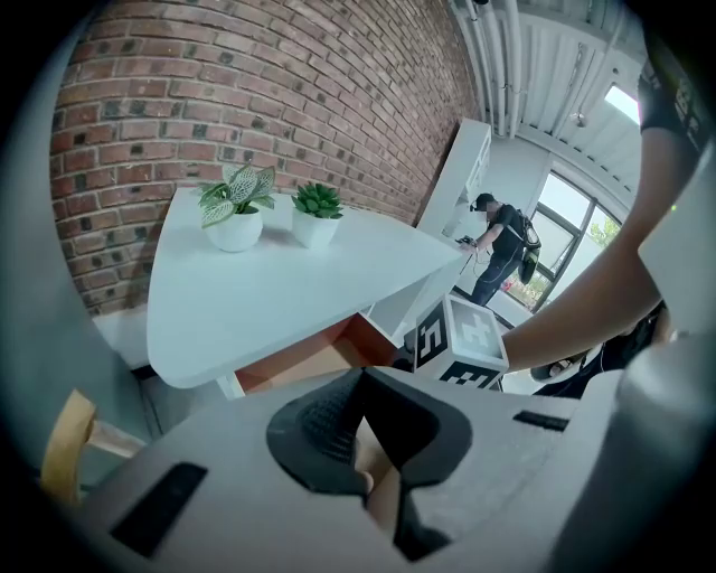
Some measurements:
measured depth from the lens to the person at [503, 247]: 138 cm.
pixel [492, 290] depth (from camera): 159 cm.
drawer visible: Yes.
